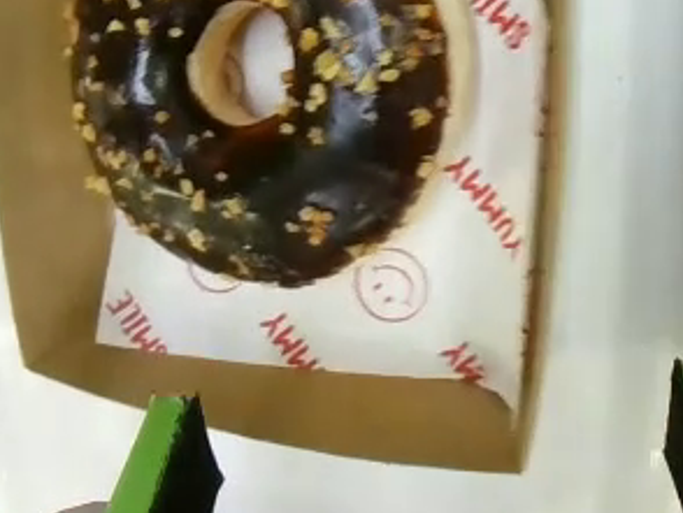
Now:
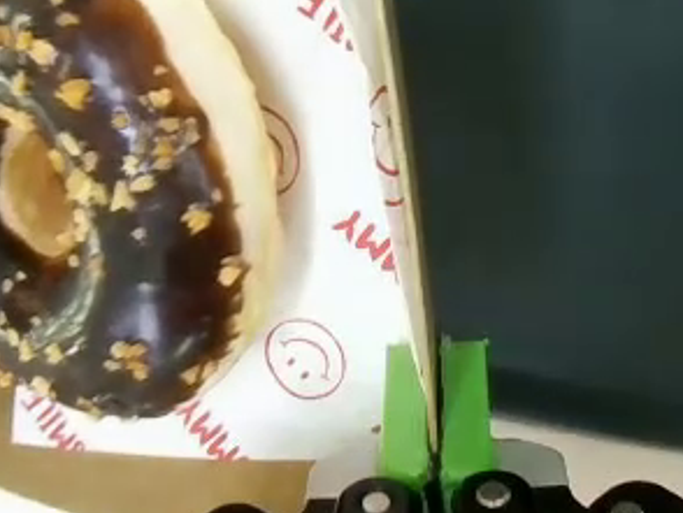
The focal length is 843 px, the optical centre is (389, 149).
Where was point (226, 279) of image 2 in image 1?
moved
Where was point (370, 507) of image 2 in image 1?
on the gripper
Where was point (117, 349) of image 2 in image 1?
moved
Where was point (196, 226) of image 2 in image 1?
moved
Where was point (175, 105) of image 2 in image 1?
moved
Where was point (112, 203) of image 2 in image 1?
moved
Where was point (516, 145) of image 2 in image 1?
out of view
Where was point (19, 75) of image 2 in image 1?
moved
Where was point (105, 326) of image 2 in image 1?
moved
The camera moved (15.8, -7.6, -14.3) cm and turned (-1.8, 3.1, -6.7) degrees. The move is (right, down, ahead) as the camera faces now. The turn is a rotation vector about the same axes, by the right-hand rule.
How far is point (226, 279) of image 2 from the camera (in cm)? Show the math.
Match in image 1: it moved, so can't triangulate
Depth by eye ≈ 13.0 cm
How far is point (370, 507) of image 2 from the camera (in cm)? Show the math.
Match in image 1: it moves with the camera, so can't triangulate
Depth by eye ≈ 10.0 cm
